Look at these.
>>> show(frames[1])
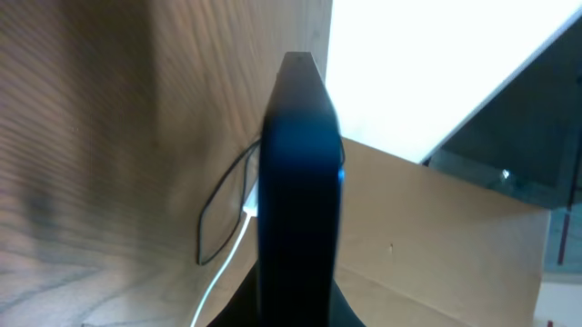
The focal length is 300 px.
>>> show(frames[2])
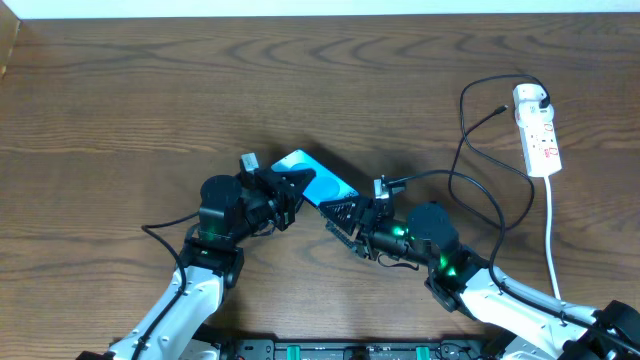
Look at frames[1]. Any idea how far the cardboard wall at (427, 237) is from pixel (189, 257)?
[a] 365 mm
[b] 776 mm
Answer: [b] 776 mm
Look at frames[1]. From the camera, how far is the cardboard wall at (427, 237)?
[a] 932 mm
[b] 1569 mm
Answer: [a] 932 mm
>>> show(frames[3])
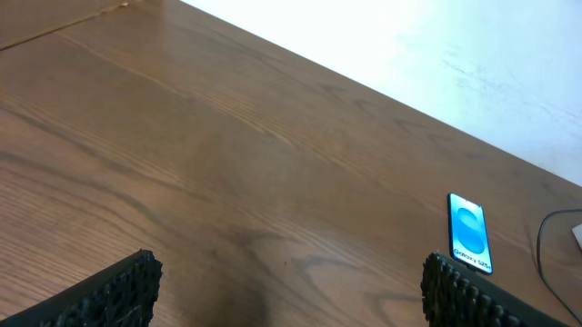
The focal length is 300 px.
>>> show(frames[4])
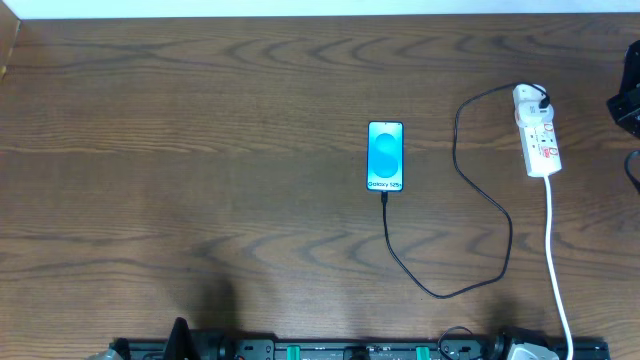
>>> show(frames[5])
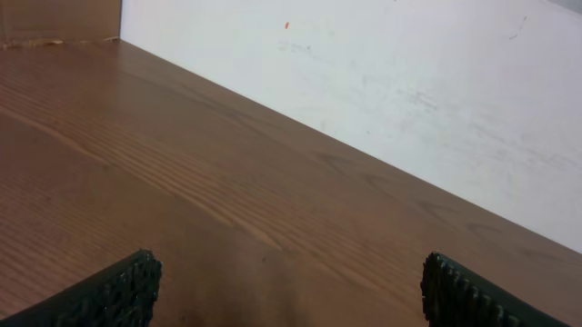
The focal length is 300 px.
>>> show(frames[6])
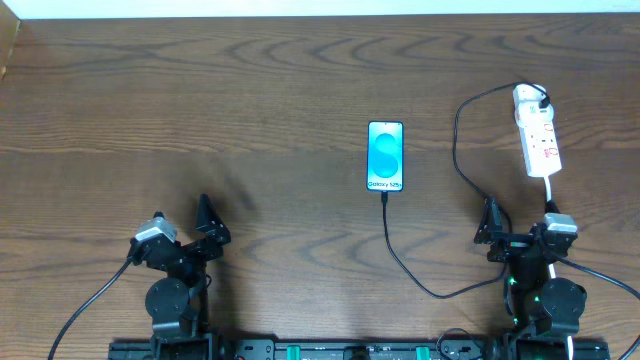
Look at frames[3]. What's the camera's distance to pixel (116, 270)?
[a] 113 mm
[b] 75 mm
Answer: [b] 75 mm
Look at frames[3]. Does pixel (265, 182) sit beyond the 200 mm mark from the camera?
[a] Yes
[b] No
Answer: [a] Yes
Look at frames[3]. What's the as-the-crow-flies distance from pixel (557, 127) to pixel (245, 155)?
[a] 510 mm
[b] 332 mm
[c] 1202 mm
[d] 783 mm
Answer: [d] 783 mm
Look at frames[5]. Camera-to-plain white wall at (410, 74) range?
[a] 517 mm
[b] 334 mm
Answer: [a] 517 mm
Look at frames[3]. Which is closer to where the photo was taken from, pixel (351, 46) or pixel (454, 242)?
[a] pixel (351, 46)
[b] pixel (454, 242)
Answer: [b] pixel (454, 242)
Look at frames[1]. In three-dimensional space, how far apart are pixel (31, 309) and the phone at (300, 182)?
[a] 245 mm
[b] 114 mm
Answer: [a] 245 mm
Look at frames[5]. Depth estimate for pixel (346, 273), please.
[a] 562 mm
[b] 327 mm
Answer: [b] 327 mm
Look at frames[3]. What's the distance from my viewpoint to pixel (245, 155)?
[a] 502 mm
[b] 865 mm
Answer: [a] 502 mm
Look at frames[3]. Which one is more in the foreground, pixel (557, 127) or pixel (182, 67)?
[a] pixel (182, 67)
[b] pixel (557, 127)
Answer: [a] pixel (182, 67)
